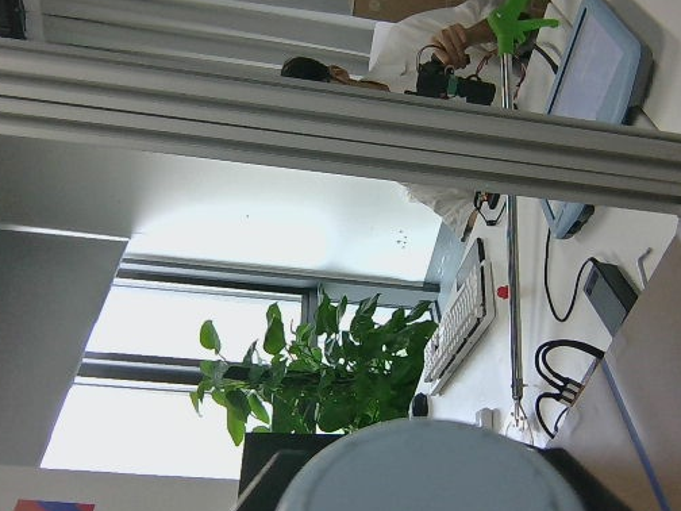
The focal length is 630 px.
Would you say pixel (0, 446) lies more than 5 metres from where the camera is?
no
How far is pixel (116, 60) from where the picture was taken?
Close to 0.432 metres.
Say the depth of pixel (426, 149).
Around 0.468 metres.
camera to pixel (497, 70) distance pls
About 1.226 metres from the camera.
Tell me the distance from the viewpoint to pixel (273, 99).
Approximately 0.445 metres.
